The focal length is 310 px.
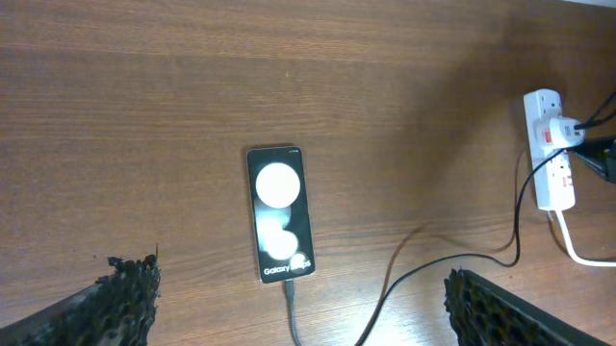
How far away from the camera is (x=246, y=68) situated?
0.406 metres

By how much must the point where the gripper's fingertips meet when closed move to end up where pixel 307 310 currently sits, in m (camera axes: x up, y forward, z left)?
(-0.142, 0.302, 0.000)

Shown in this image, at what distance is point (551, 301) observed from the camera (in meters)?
0.525

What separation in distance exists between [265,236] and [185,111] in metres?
0.182

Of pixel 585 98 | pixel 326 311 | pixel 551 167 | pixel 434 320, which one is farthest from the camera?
pixel 585 98

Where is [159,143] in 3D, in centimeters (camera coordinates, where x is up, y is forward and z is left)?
(3.5, 36.5, 17.5)

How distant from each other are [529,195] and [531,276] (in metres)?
0.135

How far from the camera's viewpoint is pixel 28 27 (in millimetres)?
338

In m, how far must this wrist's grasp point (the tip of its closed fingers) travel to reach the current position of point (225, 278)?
0.307

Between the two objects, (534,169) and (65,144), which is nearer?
(65,144)

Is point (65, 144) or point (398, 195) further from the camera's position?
point (398, 195)

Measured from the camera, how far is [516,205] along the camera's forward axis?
0.522m

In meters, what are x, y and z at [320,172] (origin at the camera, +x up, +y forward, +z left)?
(0.001, 0.422, -0.017)

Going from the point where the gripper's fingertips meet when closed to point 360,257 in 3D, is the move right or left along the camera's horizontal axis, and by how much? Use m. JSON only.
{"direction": "right", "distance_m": 0.072}

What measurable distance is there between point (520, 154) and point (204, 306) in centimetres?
55.1

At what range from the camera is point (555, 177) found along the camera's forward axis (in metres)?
0.522

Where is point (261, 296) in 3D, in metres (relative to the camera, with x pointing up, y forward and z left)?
(-0.151, 0.382, 0.057)

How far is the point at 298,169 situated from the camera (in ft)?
1.338

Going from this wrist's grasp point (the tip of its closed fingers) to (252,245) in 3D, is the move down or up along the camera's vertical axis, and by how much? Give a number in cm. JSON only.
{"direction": "down", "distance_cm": 5.5}

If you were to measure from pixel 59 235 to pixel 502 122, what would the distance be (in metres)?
0.650

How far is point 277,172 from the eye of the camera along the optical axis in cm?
39.8

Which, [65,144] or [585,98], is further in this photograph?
[585,98]

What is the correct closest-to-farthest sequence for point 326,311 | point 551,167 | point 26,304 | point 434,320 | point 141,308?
1. point 141,308
2. point 26,304
3. point 326,311
4. point 434,320
5. point 551,167

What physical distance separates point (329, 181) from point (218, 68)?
20.5cm

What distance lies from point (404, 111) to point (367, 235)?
19.7 cm

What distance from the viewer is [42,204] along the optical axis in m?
0.325

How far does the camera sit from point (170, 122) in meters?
0.372
